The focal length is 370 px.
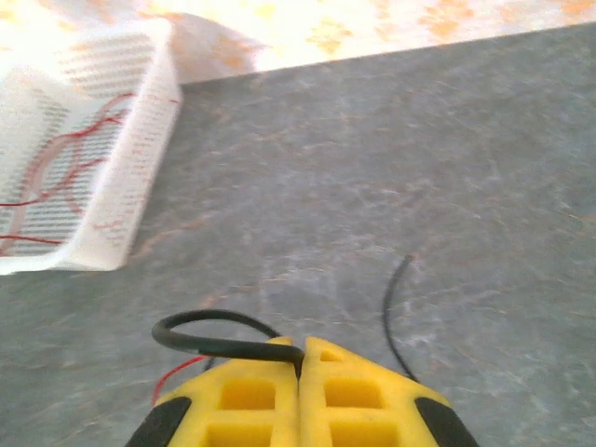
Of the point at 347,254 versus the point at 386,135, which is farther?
the point at 386,135

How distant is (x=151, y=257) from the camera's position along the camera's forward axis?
412 mm

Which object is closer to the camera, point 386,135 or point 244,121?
point 386,135

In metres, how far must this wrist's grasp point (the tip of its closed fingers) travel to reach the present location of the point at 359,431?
0.04

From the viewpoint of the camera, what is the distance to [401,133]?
1.345ft

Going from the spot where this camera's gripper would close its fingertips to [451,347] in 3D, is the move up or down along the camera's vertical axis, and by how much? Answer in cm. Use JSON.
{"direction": "down", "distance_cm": 6.8}

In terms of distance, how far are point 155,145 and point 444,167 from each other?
34.1 cm

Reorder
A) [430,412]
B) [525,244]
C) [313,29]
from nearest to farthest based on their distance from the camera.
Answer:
[430,412] < [525,244] < [313,29]

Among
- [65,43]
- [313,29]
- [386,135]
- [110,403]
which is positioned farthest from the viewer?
[65,43]

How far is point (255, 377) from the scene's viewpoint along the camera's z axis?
0.07 metres

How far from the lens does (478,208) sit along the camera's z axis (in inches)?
13.56

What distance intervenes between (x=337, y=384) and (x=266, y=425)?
18 millimetres

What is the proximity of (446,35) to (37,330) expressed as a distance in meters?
0.60

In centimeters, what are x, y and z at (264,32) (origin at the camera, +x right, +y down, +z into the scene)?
(-4.9, -24.8, 47.7)

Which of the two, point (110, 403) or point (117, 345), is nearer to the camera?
point (110, 403)

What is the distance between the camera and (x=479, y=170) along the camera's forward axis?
0.36 metres

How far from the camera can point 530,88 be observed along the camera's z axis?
0.40 meters

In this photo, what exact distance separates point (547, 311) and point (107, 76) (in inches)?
24.19

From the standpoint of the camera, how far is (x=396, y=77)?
1.490 feet

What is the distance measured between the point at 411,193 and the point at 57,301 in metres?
0.41

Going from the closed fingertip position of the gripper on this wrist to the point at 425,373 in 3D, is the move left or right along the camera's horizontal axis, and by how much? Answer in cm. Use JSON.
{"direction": "right", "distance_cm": 9.8}

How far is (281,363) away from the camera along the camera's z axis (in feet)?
0.25

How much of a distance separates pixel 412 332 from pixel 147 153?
34.9 centimetres

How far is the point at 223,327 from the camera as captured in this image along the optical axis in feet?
1.15

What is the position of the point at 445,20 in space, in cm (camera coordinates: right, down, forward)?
(17.5, -24.3, 43.8)

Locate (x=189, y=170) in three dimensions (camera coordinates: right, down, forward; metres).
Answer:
(-0.143, -0.063, 0.464)

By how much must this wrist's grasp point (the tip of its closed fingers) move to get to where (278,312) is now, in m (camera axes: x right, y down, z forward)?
(-0.022, 0.052, 0.250)
